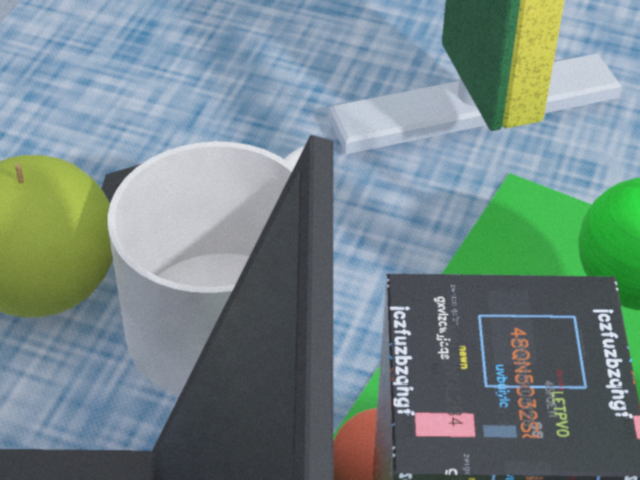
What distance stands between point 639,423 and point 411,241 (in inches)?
12.09

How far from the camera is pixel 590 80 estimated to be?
728mm

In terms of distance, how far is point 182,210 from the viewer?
62.3 cm

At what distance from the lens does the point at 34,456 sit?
558mm

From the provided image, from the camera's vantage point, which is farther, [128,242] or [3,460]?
[128,242]

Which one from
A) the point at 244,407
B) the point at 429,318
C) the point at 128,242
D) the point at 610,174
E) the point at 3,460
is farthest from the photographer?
the point at 610,174

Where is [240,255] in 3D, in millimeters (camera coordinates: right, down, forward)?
(-39, 8, 650)

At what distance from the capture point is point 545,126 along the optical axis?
723 mm

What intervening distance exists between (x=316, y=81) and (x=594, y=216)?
9.60 inches

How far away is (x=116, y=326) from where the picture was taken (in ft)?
2.048

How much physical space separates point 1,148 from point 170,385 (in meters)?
0.192

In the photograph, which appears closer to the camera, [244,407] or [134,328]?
[244,407]

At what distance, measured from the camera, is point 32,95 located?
73.6cm

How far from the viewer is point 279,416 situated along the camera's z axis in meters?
0.376

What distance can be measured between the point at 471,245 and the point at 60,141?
229 millimetres

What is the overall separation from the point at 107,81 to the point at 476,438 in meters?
0.443

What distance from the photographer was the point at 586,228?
0.551 m

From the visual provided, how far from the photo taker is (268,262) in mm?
438

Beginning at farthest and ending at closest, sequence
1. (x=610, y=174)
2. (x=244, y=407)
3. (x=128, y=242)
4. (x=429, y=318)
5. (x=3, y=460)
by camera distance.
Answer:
(x=610, y=174)
(x=128, y=242)
(x=3, y=460)
(x=244, y=407)
(x=429, y=318)

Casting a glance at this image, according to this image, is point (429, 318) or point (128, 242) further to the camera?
point (128, 242)

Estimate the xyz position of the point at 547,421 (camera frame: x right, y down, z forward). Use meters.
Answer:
(0.063, 0.050, 0.363)

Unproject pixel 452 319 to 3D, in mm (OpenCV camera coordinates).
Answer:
(39, 23, 388)

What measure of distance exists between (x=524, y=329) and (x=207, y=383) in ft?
0.471
